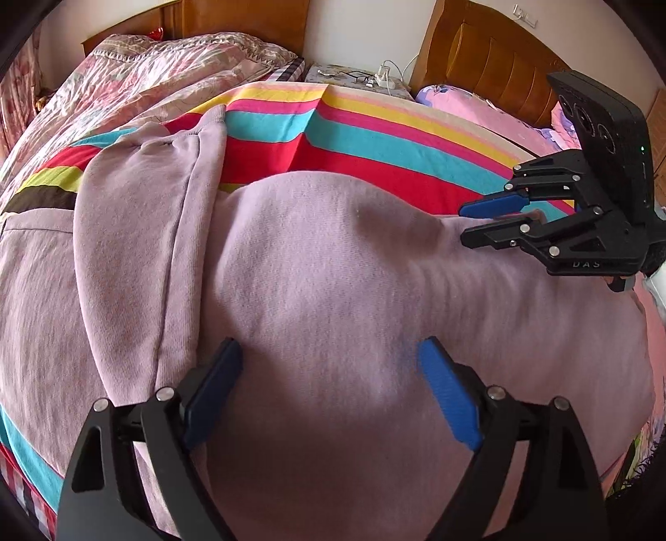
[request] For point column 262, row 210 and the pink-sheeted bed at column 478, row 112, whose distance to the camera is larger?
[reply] the pink-sheeted bed at column 478, row 112
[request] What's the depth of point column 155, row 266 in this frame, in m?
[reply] about 0.114 metres
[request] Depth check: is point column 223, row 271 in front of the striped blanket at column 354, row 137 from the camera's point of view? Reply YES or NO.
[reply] YES
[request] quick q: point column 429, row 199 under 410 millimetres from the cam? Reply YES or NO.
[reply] YES
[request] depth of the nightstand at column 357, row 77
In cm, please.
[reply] about 92.2 centimetres
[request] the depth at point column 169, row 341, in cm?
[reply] about 9.6 centimetres
